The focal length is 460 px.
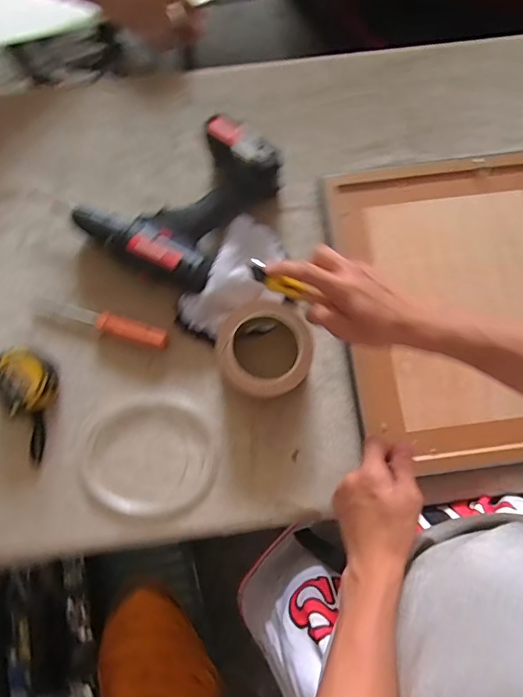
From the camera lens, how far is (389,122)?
2.052 feet

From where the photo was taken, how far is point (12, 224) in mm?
596

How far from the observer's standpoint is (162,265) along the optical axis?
0.550 m

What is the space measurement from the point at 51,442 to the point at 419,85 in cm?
66.6

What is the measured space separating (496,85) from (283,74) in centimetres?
29.3

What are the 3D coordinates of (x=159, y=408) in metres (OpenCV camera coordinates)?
(-0.122, 0.071, 0.554)

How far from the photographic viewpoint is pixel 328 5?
1.401 metres

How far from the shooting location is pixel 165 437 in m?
0.549

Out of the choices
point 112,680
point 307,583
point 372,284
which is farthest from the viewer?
point 112,680

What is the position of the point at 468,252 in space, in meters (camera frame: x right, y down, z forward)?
(0.259, -0.120, 0.579)

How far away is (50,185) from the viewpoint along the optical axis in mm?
607

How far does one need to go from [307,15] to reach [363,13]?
0.645ft

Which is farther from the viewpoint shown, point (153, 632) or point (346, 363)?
point (153, 632)

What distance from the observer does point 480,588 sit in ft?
0.977

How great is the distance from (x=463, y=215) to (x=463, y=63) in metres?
0.229

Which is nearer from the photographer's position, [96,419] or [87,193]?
[96,419]

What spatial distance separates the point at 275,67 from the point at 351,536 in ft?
1.962

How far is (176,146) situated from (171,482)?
17.17 inches

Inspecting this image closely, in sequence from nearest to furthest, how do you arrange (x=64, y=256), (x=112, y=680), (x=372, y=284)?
(x=372, y=284) < (x=64, y=256) < (x=112, y=680)

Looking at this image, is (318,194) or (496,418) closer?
(496,418)

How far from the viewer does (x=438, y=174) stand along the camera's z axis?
594mm

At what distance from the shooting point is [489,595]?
0.935ft

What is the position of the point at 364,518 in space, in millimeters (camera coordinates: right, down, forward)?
(89, 147, 399)
